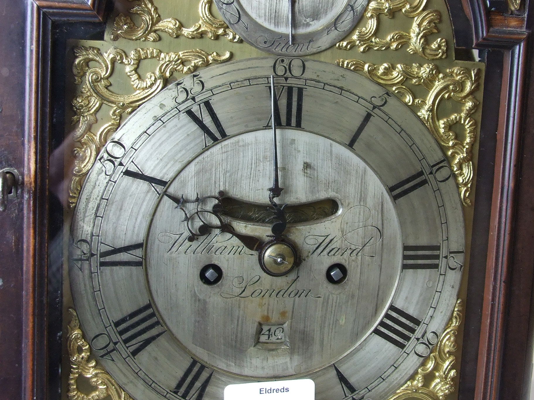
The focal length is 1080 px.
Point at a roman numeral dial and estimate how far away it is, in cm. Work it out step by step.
Pixel: (229, 206)
Edge pixels: (79, 306), (455, 181)
Size in the image = √((455 - 79)² + (306 - 181)²) = 396 px
Physical size ≈ 16.9 cm
Distance = focal length × physical size / size in the image = 1080 × 16.9 / 396 = 46.1 cm
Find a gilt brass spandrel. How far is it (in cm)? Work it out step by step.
Pixel: (123, 100)
Edge pixels: (69, 190), (198, 48)
Size in the image = √((198 - 69)² + (190 - 48)²) = 192 px
Physical size ≈ 7.9 cm
Distance = focal length × physical size / size in the image = 1080 × 7.9 / 192 = 44.4 cm
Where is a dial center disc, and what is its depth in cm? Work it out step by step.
Pixel: (280, 259)
Edge pixels: (172, 332), (373, 172)
Size in the image = √((373 - 172)² + (332 - 172)²) = 257 px
Physical size ≈ 11.0 cm
Distance = focal length × physical size / size in the image = 1080 × 11.0 / 257 = 46.2 cm
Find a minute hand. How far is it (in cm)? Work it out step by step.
Pixel: (276, 185)
Edge pixels: (273, 75), (278, 235)
Size in the image = √((278 - 273)² + (235 - 75)²) = 160 px
Physical size ≈ 6.7 cm
Distance = focal length × physical size / size in the image = 1080 × 6.7 / 160 = 45.2 cm
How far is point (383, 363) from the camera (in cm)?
47.9
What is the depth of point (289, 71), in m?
0.457
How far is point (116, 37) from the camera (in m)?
0.445
